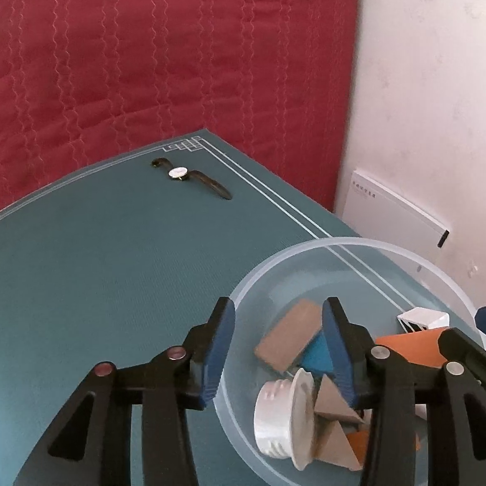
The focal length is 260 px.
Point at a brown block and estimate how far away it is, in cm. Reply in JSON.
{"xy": [287, 339], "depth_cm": 17.7}
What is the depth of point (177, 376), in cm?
6.5
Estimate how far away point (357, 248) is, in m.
0.235
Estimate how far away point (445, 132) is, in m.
0.548
